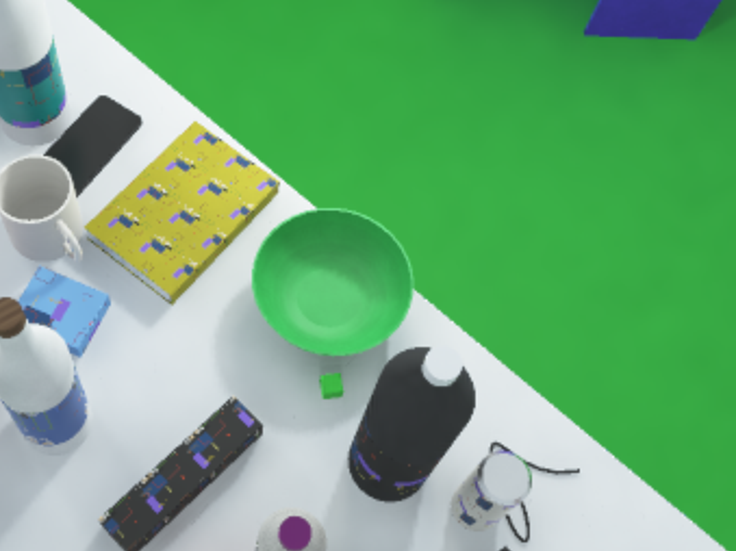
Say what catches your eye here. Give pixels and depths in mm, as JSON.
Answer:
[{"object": "bottle", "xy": [289, 549], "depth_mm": 909}, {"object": "book", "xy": [183, 211], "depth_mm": 1177}]

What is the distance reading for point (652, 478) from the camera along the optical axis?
6.928ft

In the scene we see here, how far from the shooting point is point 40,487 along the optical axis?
1.048 metres

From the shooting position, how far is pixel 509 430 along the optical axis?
3.757 feet

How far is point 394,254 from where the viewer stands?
1.174m

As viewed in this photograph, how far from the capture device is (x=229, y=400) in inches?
42.44

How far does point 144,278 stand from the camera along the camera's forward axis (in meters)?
1.154

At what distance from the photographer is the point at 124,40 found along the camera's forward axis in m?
2.409

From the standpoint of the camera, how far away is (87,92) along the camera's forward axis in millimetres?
1264

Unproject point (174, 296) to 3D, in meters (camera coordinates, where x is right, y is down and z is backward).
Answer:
(-0.221, 0.024, -1.142)
